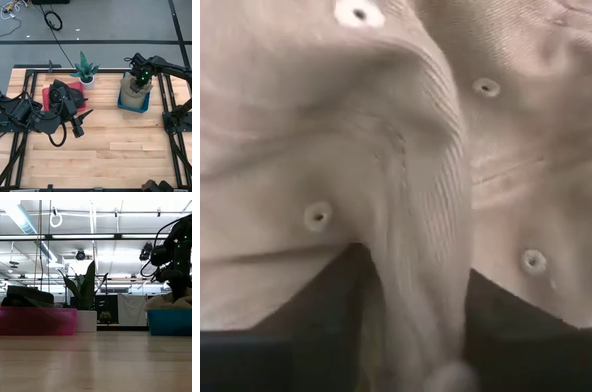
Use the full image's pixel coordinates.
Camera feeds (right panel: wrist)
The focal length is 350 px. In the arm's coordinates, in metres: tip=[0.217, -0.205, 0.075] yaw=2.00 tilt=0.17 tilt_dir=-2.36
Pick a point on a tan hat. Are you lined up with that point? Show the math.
Tan hat: pixel (373, 163)
Going straight down, the gripper lands at: (393, 258)
Gap right in the image: about -0.006 m
Gap up in the image: about 0.031 m
Image right, in the arm's axes = (cos(yaw), sin(yaw)) = (cos(2.00), sin(2.00)) = (-0.416, 0.909)
Image up, in the arm's axes = (-sin(yaw), cos(yaw)) = (-0.909, -0.416)
Move = gap right * image right + gap up * image up = -0.006 * (-0.416, 0.909) + 0.031 * (-0.909, -0.416) = (-0.026, -0.018) m
New position = tip + move = (0.217, -0.205) + (-0.026, -0.018) = (0.191, -0.223) m
Distance to move = sqrt((-0.026)^2 + (-0.018)^2) = 0.032 m
Lined up (within 0.02 m)? 0.032 >= 0.02, so no
